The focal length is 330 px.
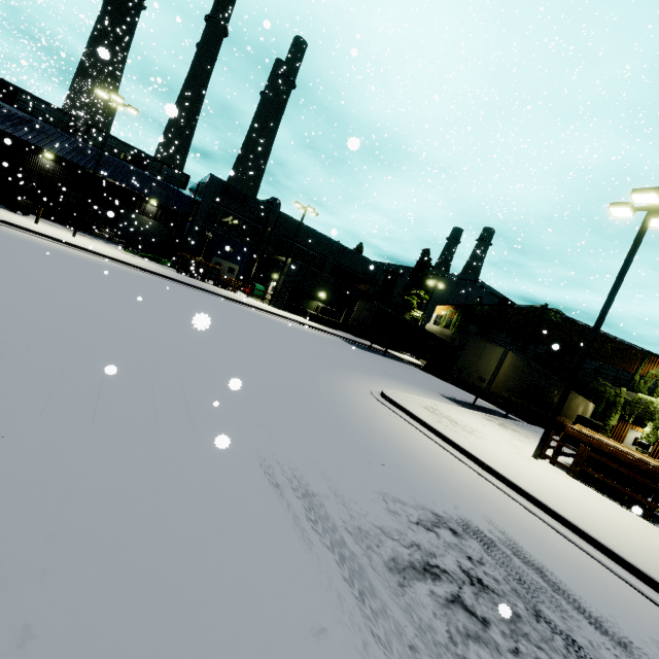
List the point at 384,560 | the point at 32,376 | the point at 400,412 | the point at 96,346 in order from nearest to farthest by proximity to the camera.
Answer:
the point at 384,560, the point at 32,376, the point at 96,346, the point at 400,412

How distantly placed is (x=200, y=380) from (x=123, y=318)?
425 cm

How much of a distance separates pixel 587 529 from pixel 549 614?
3857 millimetres

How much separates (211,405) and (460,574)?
4.98m

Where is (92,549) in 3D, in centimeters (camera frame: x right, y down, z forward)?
(-207, 192, 287)

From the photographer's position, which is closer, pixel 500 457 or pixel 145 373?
pixel 145 373

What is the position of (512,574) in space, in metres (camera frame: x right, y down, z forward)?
(2.77, 3.71, 5.00)

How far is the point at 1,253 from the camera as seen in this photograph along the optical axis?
38.6 feet

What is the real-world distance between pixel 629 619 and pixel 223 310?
1882 cm

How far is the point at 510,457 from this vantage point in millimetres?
10883

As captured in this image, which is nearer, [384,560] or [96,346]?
[384,560]

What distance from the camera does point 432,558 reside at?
460 cm

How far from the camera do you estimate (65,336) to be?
7043 millimetres

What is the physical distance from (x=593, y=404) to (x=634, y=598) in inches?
1014

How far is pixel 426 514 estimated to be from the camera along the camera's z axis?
5719 millimetres

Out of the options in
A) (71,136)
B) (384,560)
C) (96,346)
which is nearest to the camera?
(384,560)

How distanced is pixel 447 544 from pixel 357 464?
6.61ft

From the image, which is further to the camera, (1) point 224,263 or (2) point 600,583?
(1) point 224,263

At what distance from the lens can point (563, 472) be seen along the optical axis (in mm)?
11945

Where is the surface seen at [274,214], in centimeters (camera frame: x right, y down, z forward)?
(-606, -1263, 3625)

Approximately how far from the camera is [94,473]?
371 centimetres

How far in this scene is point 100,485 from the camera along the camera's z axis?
3578 millimetres

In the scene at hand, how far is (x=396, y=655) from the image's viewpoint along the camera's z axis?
304 centimetres
